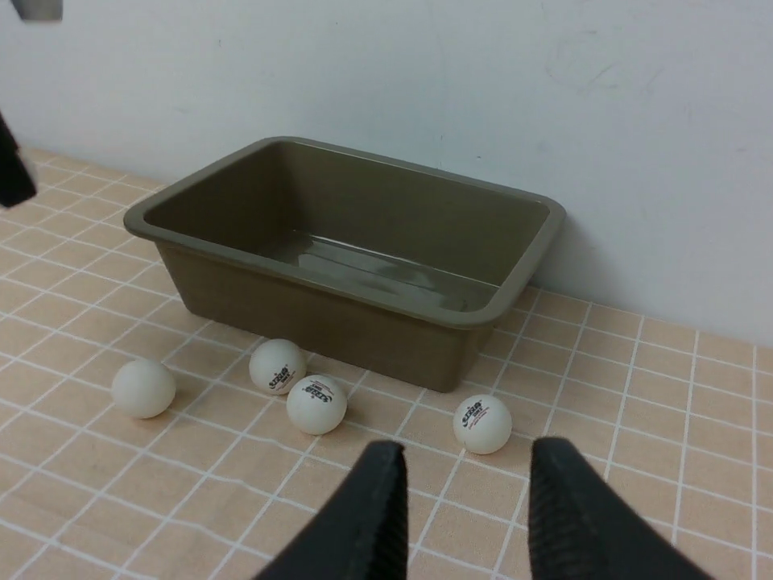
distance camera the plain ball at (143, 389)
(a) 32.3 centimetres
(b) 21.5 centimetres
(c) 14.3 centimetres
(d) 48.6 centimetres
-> d
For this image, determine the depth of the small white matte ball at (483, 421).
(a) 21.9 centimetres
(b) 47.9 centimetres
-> b
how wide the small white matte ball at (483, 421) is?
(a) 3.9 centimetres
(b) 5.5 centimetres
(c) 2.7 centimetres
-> a
